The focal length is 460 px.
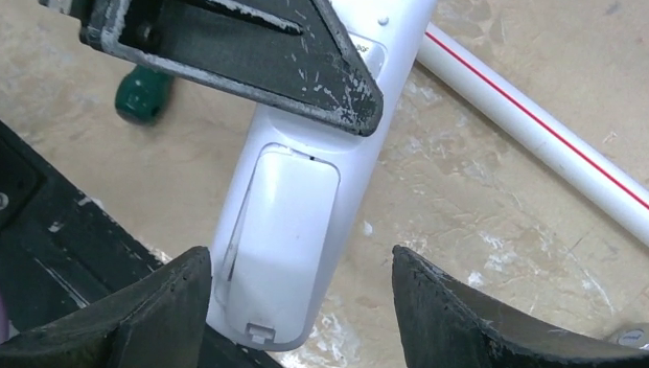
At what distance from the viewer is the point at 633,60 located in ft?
1.01

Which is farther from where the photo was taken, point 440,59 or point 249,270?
point 440,59

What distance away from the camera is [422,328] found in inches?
4.40

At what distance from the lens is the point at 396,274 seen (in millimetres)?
143

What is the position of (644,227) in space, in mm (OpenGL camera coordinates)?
(187, -25, -271)

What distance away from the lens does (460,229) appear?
303 mm

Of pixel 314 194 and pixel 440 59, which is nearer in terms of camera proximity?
pixel 314 194

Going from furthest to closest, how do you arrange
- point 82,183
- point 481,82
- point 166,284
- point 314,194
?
point 82,183 → point 481,82 → point 314,194 → point 166,284

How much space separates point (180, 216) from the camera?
1.071 ft

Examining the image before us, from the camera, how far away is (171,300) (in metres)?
0.10

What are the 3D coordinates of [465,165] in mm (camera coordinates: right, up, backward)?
(95, 12, -309)

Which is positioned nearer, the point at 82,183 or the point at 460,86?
the point at 460,86

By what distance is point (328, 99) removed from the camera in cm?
13.3

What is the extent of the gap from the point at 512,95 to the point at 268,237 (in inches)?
8.26

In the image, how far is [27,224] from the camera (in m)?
0.34

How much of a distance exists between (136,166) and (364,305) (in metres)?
0.20

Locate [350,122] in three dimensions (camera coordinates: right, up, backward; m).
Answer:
(0.007, 0.018, -0.134)

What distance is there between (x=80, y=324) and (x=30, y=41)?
0.38 metres

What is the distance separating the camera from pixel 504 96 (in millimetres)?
289

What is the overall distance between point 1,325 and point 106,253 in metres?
0.08

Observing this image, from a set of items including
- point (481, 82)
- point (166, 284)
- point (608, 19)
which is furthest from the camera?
point (608, 19)

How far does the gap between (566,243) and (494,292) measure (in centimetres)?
5.5

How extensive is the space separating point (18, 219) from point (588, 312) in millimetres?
410
